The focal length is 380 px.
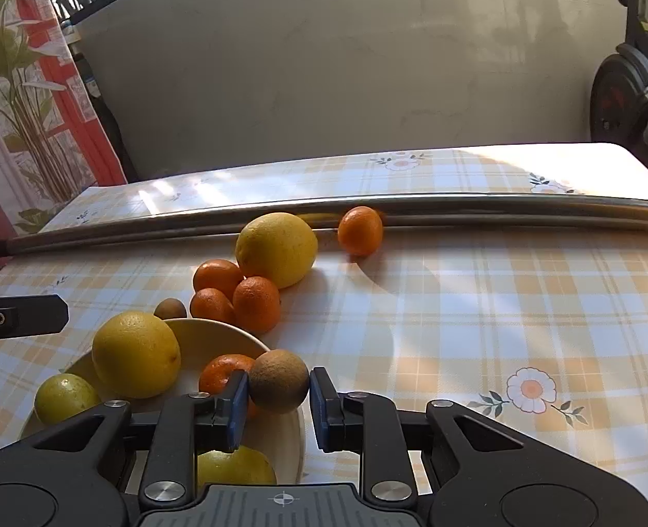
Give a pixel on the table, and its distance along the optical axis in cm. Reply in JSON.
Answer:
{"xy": [503, 288], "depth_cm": 26.1}

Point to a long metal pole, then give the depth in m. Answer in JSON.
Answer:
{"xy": [451, 211], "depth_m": 0.315}

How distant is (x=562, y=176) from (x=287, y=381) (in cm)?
40.6

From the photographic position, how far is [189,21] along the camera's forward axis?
128.1cm

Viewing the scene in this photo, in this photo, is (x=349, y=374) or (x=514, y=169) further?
(x=514, y=169)

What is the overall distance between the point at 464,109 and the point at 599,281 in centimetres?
127.2

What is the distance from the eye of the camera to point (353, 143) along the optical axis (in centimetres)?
150.8

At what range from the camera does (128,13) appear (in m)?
1.26

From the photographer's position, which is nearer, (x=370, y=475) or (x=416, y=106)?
(x=370, y=475)

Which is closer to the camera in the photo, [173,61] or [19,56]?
[19,56]

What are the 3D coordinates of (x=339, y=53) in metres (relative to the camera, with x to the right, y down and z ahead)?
(0.077, -0.777, 1.291)

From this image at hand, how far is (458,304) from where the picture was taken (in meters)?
0.26

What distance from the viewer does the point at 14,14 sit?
0.62 metres

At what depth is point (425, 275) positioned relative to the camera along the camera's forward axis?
11.36 inches

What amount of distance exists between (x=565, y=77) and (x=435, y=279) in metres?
1.38

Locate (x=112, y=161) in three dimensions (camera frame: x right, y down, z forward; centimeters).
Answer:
(-62.1, -31.7, 100.8)

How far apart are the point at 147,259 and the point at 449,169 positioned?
356mm

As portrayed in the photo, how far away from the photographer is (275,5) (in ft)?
3.96

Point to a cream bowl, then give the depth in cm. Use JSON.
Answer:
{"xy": [291, 443], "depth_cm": 18.6}

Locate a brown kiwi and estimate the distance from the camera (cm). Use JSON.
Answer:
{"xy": [279, 381], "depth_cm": 12.5}

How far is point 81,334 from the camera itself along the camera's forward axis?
12.20 inches
